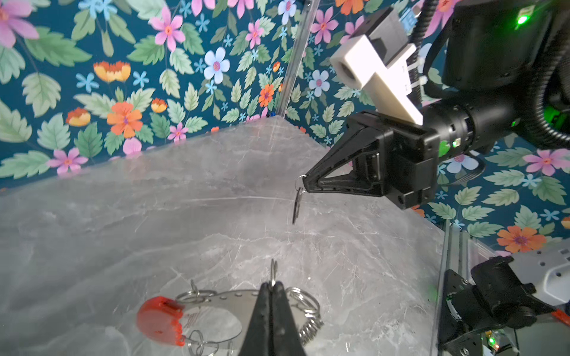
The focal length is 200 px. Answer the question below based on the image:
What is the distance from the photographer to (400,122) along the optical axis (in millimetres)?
179

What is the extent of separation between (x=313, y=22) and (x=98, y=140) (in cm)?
74.3

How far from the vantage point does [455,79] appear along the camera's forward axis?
17.8cm

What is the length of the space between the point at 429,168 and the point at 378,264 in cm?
38.0

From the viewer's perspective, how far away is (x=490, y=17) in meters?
0.145

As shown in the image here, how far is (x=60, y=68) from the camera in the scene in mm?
347

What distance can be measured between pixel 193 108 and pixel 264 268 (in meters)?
0.460

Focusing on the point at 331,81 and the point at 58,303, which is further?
the point at 331,81

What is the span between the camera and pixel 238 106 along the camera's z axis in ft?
2.332

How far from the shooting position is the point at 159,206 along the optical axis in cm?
41.8

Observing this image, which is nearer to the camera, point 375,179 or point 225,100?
point 375,179

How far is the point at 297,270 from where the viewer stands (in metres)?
0.401

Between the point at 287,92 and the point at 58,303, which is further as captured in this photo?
the point at 287,92

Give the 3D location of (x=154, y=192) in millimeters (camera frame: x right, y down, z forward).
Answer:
(-259, 24, 437)

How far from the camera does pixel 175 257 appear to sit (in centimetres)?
35.6

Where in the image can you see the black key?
[297,206]

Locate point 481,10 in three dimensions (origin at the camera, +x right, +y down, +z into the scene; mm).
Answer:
(154, -117, 147)

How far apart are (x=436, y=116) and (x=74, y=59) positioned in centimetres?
55.2
